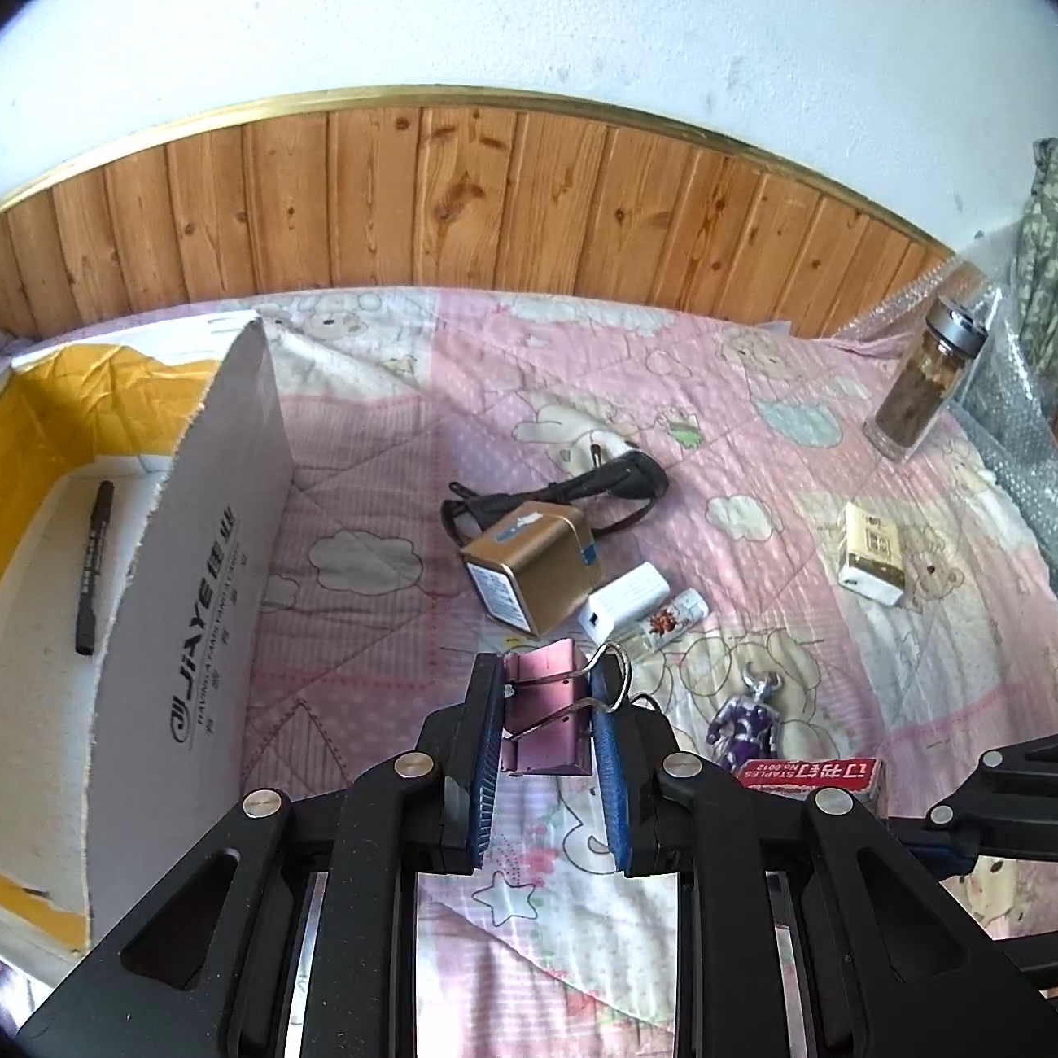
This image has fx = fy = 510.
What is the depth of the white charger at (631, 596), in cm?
27.1
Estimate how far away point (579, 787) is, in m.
0.21
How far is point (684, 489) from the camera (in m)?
0.34
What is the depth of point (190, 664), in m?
0.15
